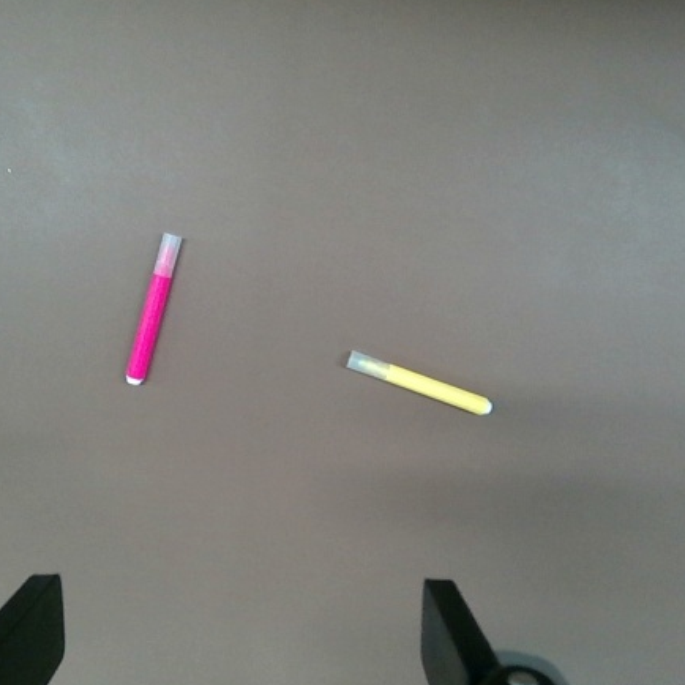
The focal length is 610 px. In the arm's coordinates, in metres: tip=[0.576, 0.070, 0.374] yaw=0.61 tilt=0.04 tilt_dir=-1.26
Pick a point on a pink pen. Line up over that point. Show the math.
Pink pen: at (157, 292)
Where the gripper would land: (278, 370)
Offset right in the picture ≈ -0.101 m
Offset up in the picture ≈ 0.070 m
Picture right, in the arm's axes = (cos(yaw), sin(yaw)) = (cos(0.61), sin(0.61)) = (0.820, 0.573)
Picture up, in the arm's axes = (-sin(yaw), cos(yaw)) = (-0.573, 0.820)
Move = offset right × picture right + offset up × picture up = -0.101 × (0.820, 0.573) + 0.070 × (-0.573, 0.820) = (-0.123, 0.000) m
Goal = tip + move = (0.576, 0.070) + (-0.123, 0.000) = (0.453, 0.070) m
Distance to move = √((-0.123)² + 0.000²) = 0.123 m
Lined up already (within 0.02 m)? 0.123 ≥ 0.02, so no
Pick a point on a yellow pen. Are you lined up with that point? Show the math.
Yellow pen: at (360, 363)
Where the gripper would land: (278, 370)
Offset right in the picture ≈ 0.071 m
Offset up in the picture ≈ 0.006 m
Picture right, in the arm's axes = (cos(yaw), sin(yaw)) = (cos(0.61), sin(0.61)) = (0.820, 0.573)
Picture up, in the arm's axes = (-sin(yaw), cos(yaw)) = (-0.573, 0.820)
Move = offset right × picture right + offset up × picture up = 0.071 × (0.820, 0.573) + 0.006 × (-0.573, 0.820) = (0.055, 0.046) m
Goal = tip + move = (0.576, 0.070) + (0.055, 0.046) = (0.631, 0.116) m
Distance to move = √(0.055² + 0.046²) = 0.072 m
Lined up (within 0.02 m)? 0.072 ≥ 0.02, so no
